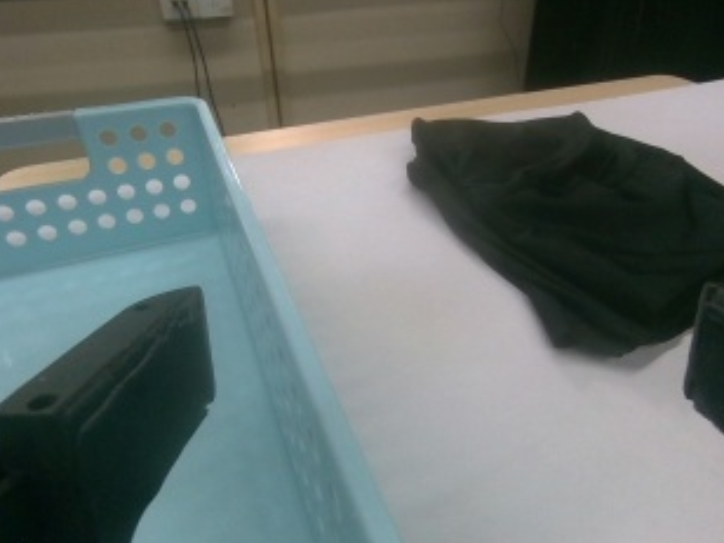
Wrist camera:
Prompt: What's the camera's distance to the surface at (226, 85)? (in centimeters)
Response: Approx. 141.5 cm

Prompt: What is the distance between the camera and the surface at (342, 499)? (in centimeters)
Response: Approx. 10.6 cm

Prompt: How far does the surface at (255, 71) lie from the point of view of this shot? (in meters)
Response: Approx. 1.428 m

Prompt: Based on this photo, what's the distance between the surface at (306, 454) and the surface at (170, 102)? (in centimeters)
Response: Approx. 22.2 cm

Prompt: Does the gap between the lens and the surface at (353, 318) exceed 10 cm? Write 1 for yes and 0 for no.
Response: 1

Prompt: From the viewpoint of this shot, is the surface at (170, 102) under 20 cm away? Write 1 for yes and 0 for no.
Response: 0

